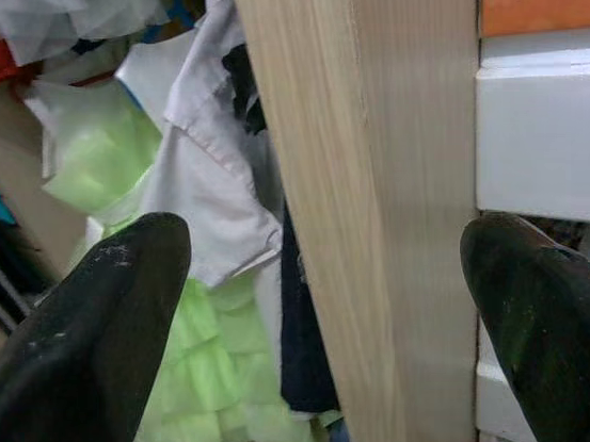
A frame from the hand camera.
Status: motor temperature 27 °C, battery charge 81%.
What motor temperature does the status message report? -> 27 °C
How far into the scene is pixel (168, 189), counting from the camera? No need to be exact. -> 44 cm
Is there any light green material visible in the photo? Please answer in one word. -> Yes
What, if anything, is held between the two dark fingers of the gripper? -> Nothing appears to be held.
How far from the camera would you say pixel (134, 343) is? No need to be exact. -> 7 cm
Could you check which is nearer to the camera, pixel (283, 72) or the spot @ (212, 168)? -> Pixel (283, 72)
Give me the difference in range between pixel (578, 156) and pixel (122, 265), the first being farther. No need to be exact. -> 28 cm
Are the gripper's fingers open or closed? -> The gripper's fingers are open and spread wide apart.
